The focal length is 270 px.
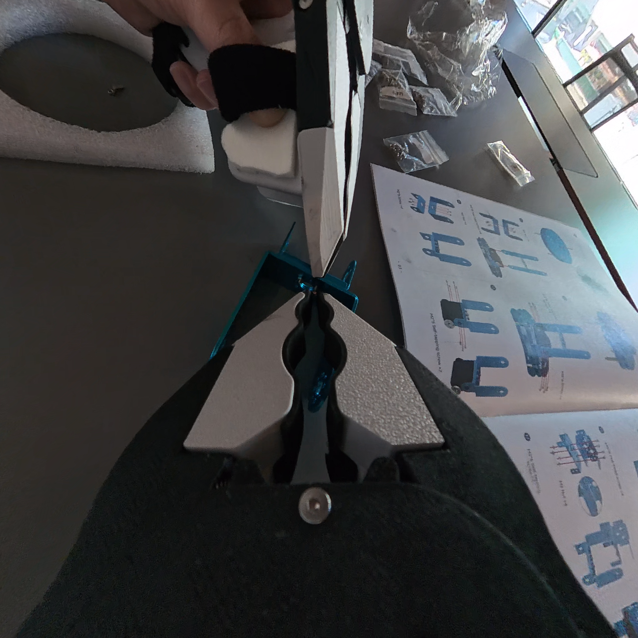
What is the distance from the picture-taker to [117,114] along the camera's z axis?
16.3 cm

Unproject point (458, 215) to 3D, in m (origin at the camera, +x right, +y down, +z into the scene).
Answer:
(0.129, -0.095, 0.247)

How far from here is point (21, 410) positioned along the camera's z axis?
10.5 centimetres

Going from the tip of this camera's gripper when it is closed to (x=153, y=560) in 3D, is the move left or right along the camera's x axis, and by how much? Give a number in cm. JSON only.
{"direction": "left", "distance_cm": 2.5}

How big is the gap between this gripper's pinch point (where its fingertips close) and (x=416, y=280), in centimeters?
8.3

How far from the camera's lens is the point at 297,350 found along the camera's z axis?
0.104 metres

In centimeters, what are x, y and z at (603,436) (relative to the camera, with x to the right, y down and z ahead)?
(22.4, 9.2, 21.1)

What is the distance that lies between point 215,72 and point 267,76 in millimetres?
21

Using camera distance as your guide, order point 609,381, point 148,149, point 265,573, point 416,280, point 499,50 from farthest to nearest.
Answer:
point 499,50 > point 609,381 > point 416,280 > point 148,149 > point 265,573

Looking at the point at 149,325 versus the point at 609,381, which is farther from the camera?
the point at 609,381

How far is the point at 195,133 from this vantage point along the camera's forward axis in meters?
0.167

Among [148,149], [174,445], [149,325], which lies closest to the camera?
[174,445]

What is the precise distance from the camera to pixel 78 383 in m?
0.114

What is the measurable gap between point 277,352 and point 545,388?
21.3 cm

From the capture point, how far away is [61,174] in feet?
0.461

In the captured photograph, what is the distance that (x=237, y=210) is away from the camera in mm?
170

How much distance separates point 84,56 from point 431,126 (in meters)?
0.295

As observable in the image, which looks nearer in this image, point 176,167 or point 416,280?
point 176,167

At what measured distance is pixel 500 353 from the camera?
0.190m

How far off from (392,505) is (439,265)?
0.193m

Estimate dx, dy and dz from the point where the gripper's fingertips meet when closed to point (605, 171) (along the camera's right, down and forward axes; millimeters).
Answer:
(451, -218, 266)

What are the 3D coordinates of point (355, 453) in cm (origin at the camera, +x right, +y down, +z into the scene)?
(1.0, 3.6, 7.2)

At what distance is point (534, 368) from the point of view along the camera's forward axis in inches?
7.72

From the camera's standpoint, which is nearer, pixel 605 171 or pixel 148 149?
pixel 148 149

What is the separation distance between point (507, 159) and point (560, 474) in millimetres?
326

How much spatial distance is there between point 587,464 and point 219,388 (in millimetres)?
268

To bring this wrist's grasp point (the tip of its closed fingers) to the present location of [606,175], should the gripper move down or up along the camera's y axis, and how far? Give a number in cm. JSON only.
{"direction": "up", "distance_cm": 20.9}
